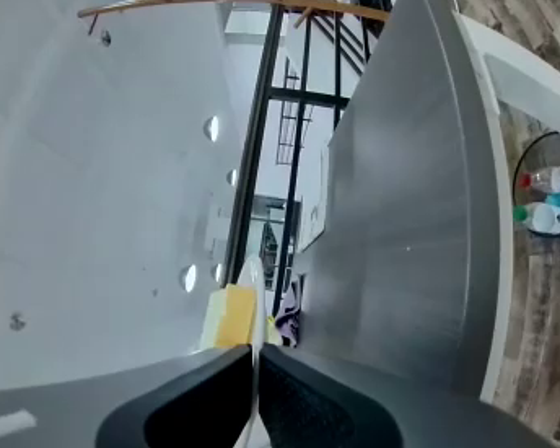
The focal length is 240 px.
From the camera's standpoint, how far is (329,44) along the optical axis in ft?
9.74

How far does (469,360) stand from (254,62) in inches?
211.81

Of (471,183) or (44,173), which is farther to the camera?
(44,173)

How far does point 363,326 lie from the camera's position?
0.692 ft

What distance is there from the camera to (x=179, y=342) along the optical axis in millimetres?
4279

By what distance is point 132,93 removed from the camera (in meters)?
3.19

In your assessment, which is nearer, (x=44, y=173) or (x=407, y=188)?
(x=407, y=188)

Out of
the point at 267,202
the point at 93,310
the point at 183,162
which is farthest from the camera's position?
the point at 267,202

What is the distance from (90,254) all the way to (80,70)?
247.5cm

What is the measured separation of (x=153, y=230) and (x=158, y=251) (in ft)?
1.59

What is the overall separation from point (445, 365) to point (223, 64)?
18.100ft

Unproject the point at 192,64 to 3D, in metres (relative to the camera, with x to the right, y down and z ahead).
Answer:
(-1.570, -2.985, 3.938)

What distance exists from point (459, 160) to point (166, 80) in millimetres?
4837

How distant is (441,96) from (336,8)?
78.9cm

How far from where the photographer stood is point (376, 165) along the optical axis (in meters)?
0.24

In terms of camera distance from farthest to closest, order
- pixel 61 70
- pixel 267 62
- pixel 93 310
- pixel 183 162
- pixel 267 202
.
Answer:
pixel 267 202 > pixel 183 162 > pixel 93 310 > pixel 61 70 > pixel 267 62

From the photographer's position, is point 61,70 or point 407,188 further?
point 61,70

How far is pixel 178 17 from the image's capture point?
9.645ft

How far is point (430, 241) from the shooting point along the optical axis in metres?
0.14

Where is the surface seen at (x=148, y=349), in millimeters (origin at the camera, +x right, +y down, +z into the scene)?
(-2179, 2128, 3535)

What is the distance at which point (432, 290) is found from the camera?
0.423 feet

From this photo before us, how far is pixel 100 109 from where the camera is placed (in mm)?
2683

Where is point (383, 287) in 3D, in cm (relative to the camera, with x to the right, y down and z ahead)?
(8.5, 5.1, 19.1)
